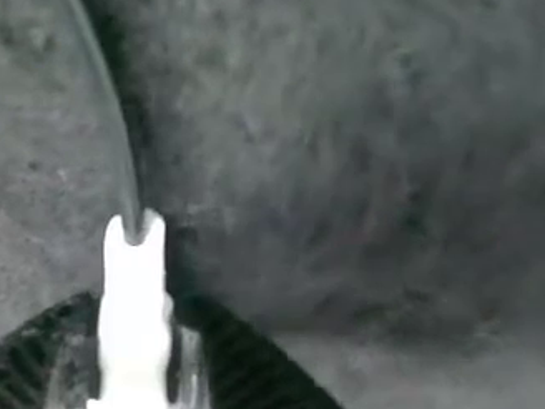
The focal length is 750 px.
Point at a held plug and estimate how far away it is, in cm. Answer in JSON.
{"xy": [133, 386], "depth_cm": 11.5}
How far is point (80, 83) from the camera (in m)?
0.09
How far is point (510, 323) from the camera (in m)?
0.11
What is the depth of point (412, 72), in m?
0.08
